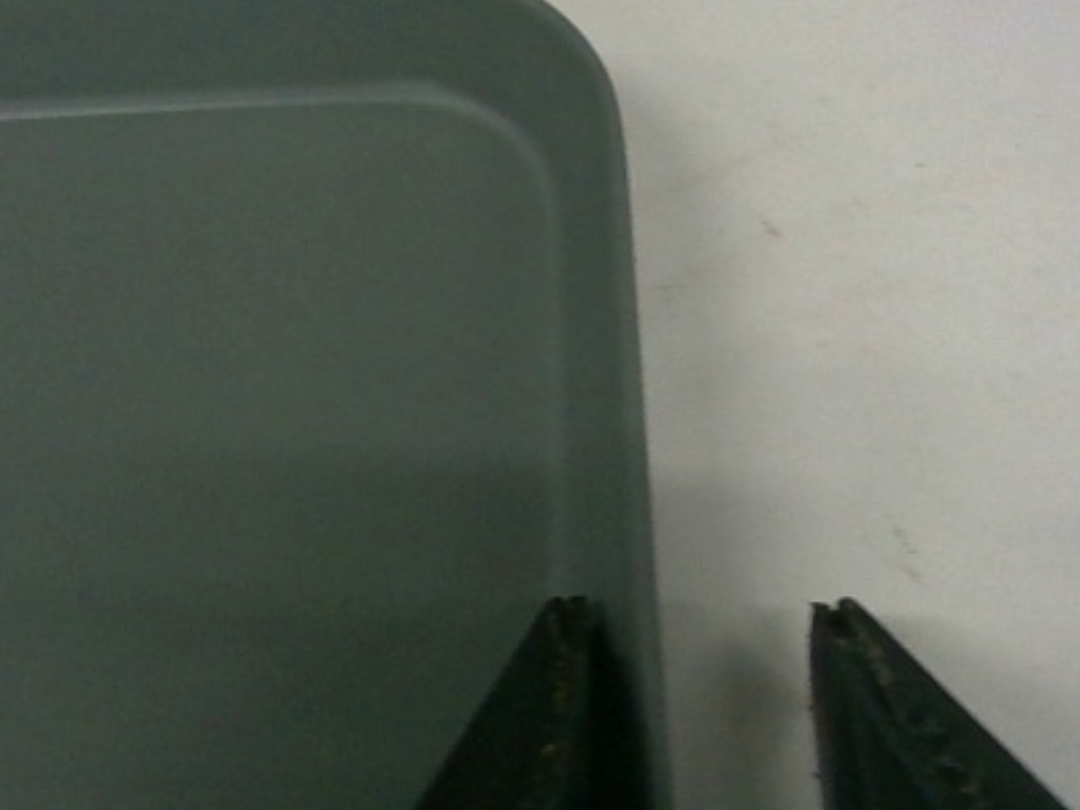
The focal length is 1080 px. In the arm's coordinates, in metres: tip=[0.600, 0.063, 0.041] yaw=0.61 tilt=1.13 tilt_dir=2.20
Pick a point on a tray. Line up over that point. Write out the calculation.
Tray: at (179, 411)
Where the gripper would land: (691, 657)
Error right in the image ~ -0.056 m
Error up in the image ~ 0.027 m
Image right, in the arm's axes = (cos(yaw), sin(yaw)) = (cos(0.61), sin(0.61)) = (0.820, 0.573)
Image up, in the arm's axes = (-sin(yaw), cos(yaw)) = (-0.573, 0.820)
Move = error right * image right + error up * image up = -0.056 * (0.820, 0.573) + 0.027 * (-0.573, 0.820) = (-0.061, -0.010) m
New position = tip + move = (0.600, 0.063) + (-0.061, -0.010) = (0.539, 0.053) m
Length of the move = sqrt((-0.061)**2 + (-0.010)**2) = 0.062 m
Lined up to begin with (within 0.02 m)? 0.062 >= 0.02, so no
